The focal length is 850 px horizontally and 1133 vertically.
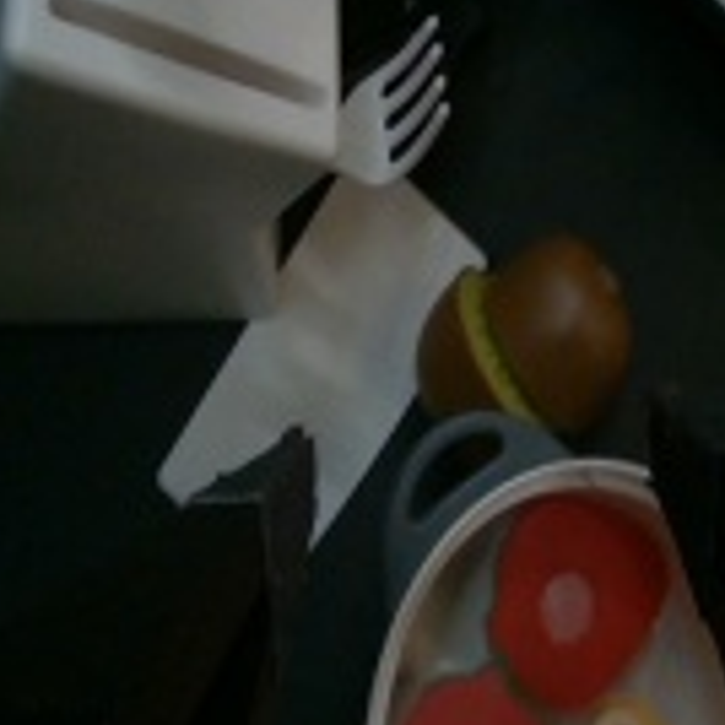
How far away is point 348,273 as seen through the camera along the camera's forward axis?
0.850 ft

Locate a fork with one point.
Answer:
[386, 105]

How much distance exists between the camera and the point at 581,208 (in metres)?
0.27

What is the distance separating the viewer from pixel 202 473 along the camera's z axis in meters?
0.26

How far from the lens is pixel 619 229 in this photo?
26.8 cm

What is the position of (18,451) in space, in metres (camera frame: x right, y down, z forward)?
(-0.098, 0.019, 0.258)

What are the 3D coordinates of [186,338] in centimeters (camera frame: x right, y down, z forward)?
(-5.2, -0.6, 26.3)

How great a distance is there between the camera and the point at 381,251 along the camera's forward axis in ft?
0.85

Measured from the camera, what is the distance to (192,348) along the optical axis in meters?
0.26

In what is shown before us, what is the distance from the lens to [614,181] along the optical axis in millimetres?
271

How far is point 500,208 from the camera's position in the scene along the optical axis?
0.27m

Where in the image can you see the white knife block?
(110,62)

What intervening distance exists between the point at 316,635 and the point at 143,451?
0.06 metres
